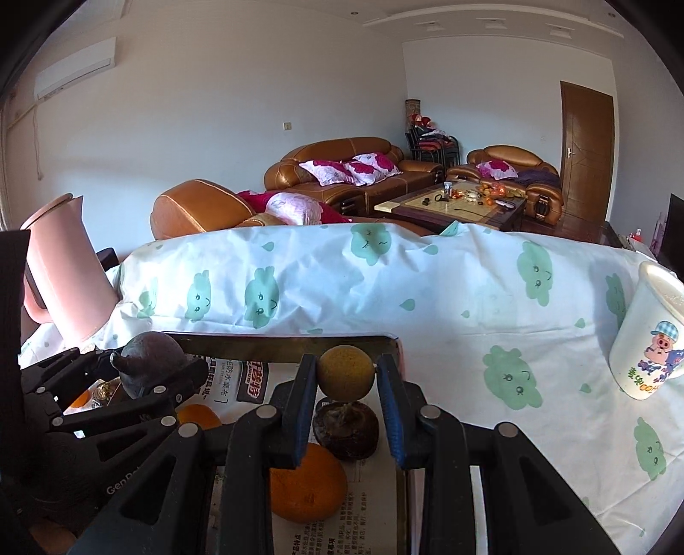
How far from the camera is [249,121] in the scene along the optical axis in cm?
206.6

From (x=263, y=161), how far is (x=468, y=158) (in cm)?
286.4

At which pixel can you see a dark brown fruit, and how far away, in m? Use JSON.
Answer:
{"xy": [346, 431], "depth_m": 0.133}

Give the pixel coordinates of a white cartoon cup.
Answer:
(650, 333)

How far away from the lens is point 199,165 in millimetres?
1906

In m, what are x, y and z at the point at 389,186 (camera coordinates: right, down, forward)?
(0.442, -1.062, 2.419)

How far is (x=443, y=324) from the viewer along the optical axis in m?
0.230

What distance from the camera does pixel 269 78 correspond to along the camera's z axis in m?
1.975

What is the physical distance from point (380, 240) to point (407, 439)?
21.3 cm

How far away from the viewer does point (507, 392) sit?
0.516 feet

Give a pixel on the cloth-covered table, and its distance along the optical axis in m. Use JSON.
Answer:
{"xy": [470, 290], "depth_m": 0.225}

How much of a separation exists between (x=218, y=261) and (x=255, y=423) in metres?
0.265

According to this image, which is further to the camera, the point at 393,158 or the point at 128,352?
the point at 393,158

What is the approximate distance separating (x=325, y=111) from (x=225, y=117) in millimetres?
1282

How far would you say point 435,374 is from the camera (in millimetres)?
186

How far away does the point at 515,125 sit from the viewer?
2.685 metres

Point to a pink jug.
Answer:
[64, 273]

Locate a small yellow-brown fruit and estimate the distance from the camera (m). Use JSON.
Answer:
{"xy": [346, 372], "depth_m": 0.109}

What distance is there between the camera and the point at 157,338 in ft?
0.428

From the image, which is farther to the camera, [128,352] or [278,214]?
[278,214]

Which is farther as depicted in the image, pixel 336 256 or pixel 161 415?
pixel 336 256

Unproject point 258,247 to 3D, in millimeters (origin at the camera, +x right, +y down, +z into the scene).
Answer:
(-95, -51, 277)
